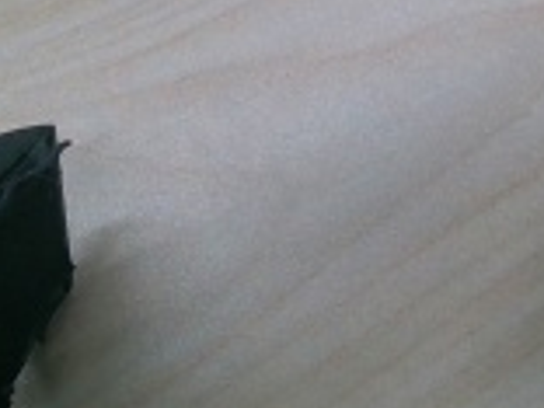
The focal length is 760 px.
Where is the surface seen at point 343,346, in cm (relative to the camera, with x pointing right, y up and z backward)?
(1.0, -1.9, -10.1)

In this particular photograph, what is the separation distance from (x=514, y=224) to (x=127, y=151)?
5.7 cm

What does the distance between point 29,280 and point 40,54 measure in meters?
0.05

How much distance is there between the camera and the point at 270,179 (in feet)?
0.36

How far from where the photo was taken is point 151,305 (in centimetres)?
10.4

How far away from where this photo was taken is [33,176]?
0.272ft

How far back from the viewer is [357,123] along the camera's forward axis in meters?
0.11

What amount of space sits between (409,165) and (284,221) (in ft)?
0.07

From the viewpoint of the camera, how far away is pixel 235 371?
101mm

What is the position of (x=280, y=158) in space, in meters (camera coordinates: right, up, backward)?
(0.001, 0.007, -0.112)

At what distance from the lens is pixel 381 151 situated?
0.365 ft

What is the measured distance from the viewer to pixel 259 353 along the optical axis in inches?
4.00

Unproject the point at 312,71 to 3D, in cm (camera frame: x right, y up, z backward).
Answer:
(0.6, 2.1, -11.7)

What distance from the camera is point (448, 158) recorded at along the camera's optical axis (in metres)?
0.11

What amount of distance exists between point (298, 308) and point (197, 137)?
0.098 feet

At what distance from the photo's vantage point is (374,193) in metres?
0.11
